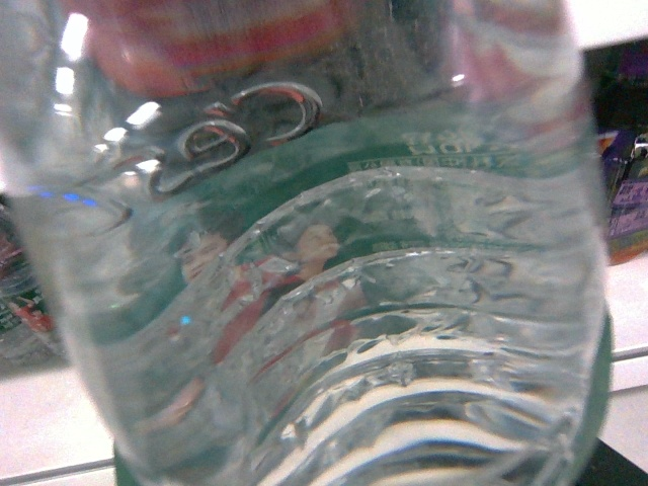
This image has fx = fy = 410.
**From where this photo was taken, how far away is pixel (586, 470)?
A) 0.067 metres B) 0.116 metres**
A

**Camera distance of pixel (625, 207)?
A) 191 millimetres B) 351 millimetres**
B

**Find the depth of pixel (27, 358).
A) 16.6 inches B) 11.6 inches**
A

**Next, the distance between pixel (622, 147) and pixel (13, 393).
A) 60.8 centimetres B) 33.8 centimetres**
A

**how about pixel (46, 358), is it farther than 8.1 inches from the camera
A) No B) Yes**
B

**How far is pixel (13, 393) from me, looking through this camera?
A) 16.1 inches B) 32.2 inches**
A

